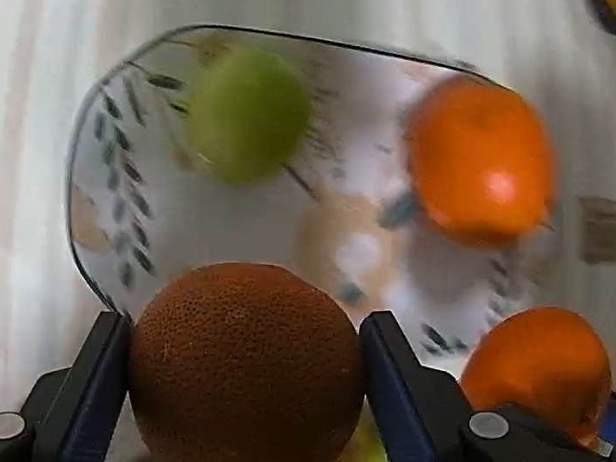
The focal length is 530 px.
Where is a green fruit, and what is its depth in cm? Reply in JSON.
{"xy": [250, 108], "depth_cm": 21.1}
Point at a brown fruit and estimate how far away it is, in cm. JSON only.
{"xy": [245, 366], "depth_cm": 9.5}
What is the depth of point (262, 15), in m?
0.280
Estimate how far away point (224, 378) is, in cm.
9.4
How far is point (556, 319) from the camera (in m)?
0.154
